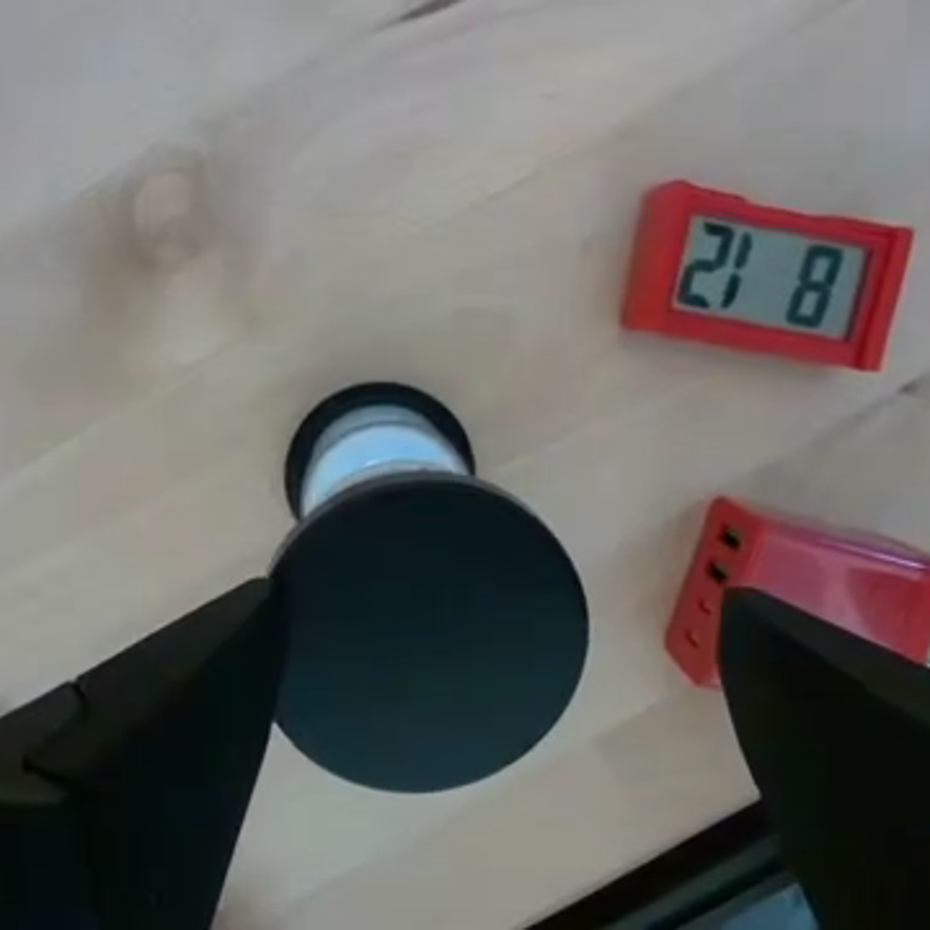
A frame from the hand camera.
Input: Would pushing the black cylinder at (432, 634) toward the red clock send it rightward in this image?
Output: yes
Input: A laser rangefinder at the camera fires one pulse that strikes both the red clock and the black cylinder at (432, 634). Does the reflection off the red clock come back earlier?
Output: no
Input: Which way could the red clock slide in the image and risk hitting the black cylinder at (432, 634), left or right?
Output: left
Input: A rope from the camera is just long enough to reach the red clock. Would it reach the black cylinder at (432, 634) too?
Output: yes
